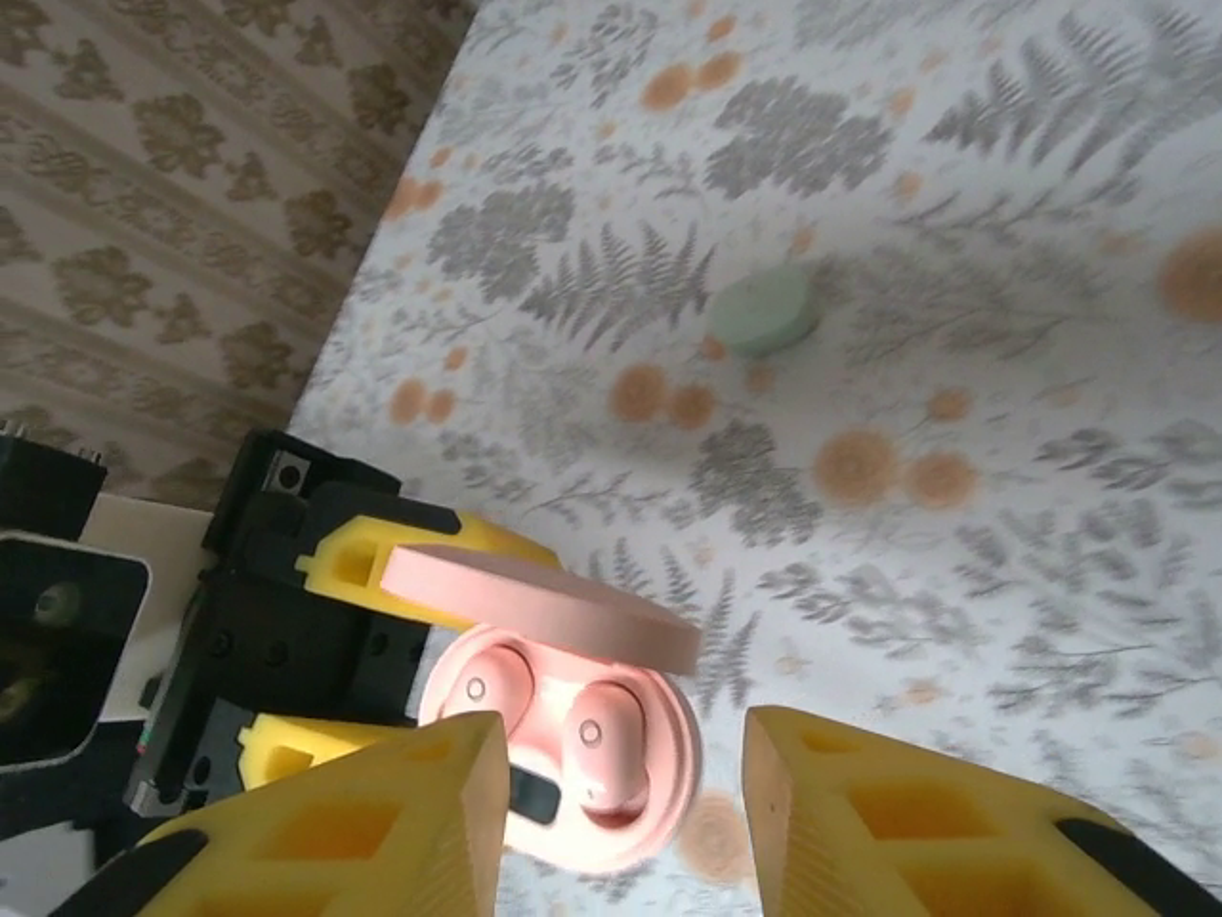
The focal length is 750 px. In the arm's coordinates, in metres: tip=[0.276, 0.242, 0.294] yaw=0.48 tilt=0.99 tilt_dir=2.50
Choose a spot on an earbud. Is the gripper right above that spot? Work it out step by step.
Earbud: pixel (604, 725)
Spot straight below the gripper: (991, 762)
Error right in the image: about -0.025 m
Error up in the image: about 0.005 m
Image right, in the arm's axes = (cos(yaw), sin(yaw)) = (cos(0.48), sin(0.48)) = (0.887, 0.462)
Image up, in the arm's axes = (-sin(yaw), cos(yaw)) = (-0.462, 0.887)
Move = error right * image right + error up * image up = -0.025 * (0.887, 0.462) + 0.005 * (-0.462, 0.887) = (-0.024, -0.007) m
New position = tip + move = (0.276, 0.242) + (-0.024, -0.007) = (0.252, 0.235) m
Length of the move = sqrt((-0.024)^2 + (-0.007)^2) = 0.025 m
Lined up (within 0.02 m)? 0.025 >= 0.02, so no
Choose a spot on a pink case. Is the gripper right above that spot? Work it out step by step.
Pink case: pixel (583, 631)
Spot straight below the gripper: (991, 762)
Error right in the image: about -0.012 m
Error up in the image: about 0.016 m
Image right, in the arm's axes = (cos(yaw), sin(yaw)) = (cos(0.48), sin(0.48)) = (0.887, 0.462)
Image up, in the arm's axes = (-sin(yaw), cos(yaw)) = (-0.462, 0.887)
Move = error right * image right + error up * image up = -0.012 * (0.887, 0.462) + 0.016 * (-0.462, 0.887) = (-0.018, 0.009) m
New position = tip + move = (0.276, 0.242) + (-0.018, 0.009) = (0.258, 0.251) m
Length of the move = sqrt((-0.018)^2 + 0.009^2) = 0.02012 m
Lined up (within 0.02 m)? 0.02012 >= 0.02, so no
